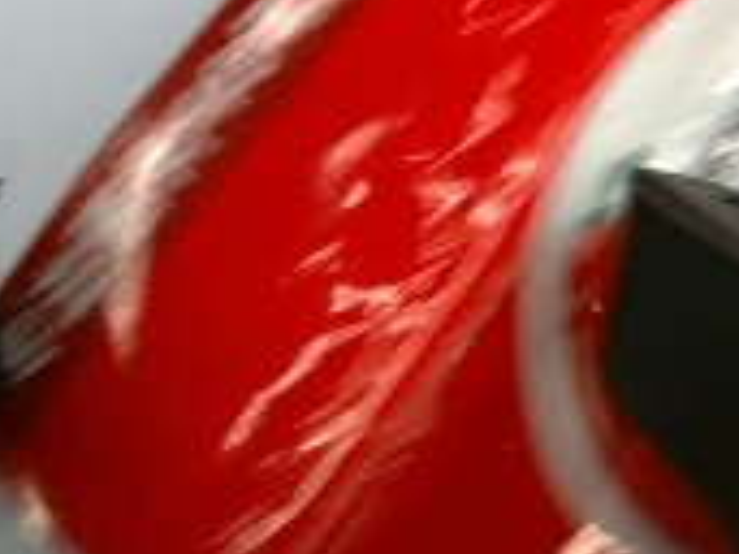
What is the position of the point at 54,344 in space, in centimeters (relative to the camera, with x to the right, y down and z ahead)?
(-3.4, 0.7, 9.9)

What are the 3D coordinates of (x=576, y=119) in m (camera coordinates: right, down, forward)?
(0.023, -0.018, 0.108)

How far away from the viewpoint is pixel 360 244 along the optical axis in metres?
0.103

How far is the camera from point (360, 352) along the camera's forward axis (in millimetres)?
100

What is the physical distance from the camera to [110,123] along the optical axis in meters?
0.107

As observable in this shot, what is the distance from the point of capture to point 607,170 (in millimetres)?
107

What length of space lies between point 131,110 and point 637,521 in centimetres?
7.1

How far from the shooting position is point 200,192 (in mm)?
104

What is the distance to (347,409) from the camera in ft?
0.325

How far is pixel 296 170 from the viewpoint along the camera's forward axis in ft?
0.342

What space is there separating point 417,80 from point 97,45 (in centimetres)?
3.8

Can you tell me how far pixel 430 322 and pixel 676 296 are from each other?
25 mm

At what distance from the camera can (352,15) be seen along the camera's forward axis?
0.108m

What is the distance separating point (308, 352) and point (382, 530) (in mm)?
20

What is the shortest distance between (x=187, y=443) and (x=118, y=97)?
41mm

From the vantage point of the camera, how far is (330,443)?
3.86 inches

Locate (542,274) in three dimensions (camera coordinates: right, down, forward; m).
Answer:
(0.018, 0.000, 0.104)

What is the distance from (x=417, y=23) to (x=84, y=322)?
0.050 m
